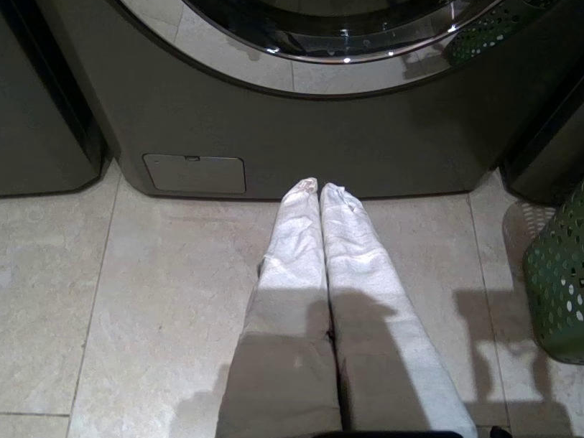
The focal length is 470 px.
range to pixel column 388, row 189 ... 34 in.
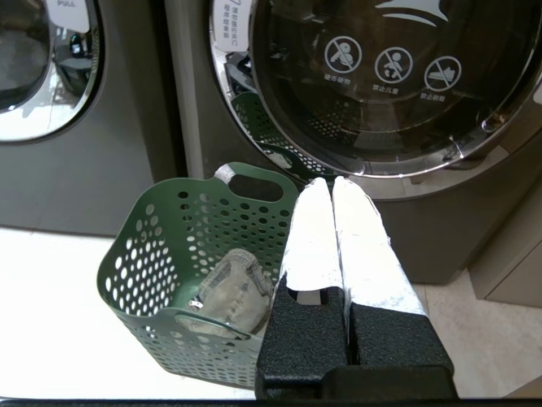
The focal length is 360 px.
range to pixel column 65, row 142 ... 29 in.
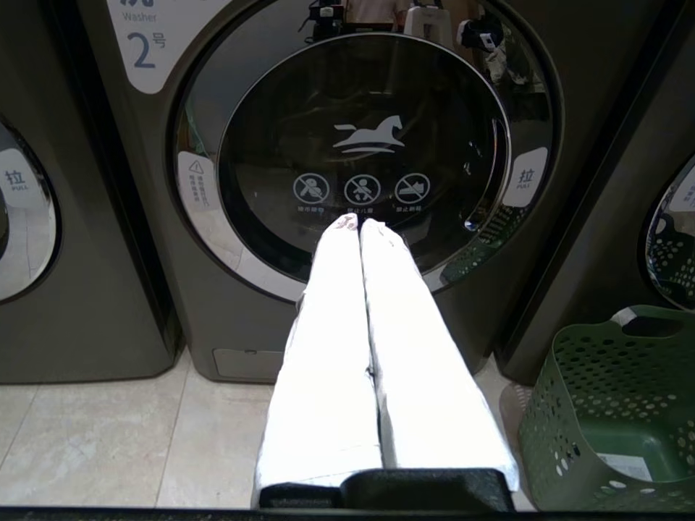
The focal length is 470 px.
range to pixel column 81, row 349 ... 38 in.
